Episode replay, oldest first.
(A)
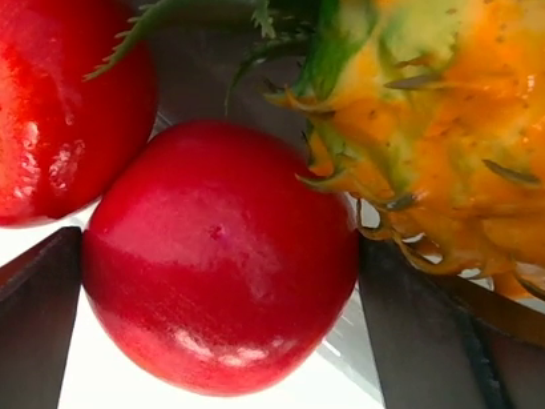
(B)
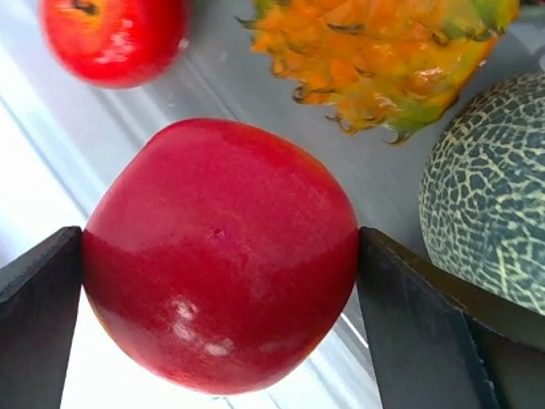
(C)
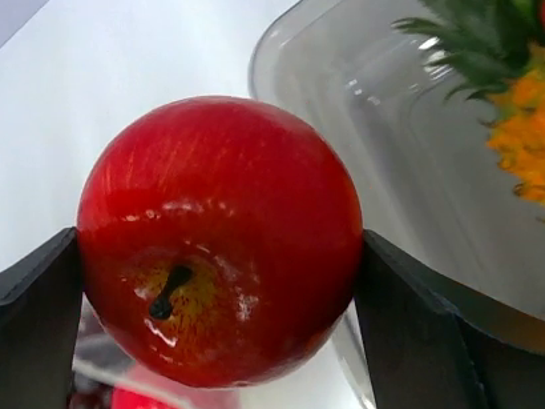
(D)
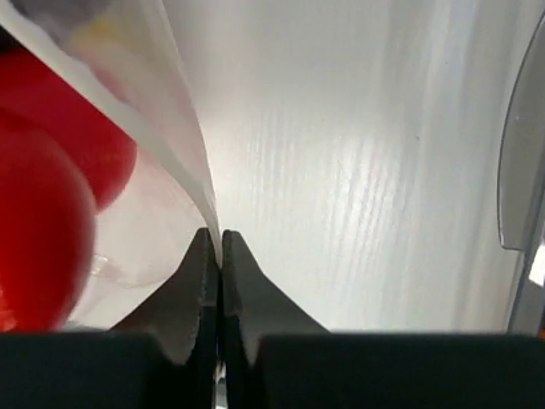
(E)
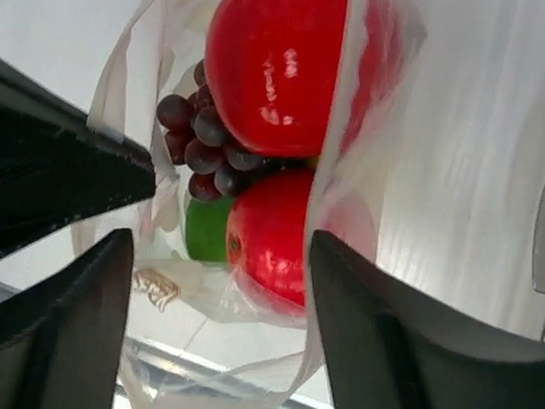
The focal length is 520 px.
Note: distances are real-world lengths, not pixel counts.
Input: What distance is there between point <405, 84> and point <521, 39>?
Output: 0.076 m
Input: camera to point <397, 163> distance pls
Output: 0.372 m
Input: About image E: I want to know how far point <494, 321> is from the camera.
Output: 0.377 m
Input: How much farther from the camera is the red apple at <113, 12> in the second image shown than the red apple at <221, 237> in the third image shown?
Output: 0.134 m
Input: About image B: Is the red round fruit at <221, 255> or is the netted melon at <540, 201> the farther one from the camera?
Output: the netted melon
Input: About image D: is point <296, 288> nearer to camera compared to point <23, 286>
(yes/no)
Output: no
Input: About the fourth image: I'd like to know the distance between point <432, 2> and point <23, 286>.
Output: 0.228 m
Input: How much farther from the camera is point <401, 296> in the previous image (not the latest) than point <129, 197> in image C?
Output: 0.210 m
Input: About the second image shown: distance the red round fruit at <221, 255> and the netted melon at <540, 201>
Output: 0.113 m
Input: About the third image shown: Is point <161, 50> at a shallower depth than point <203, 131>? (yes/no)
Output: no
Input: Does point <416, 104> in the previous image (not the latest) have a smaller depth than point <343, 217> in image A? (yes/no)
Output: no
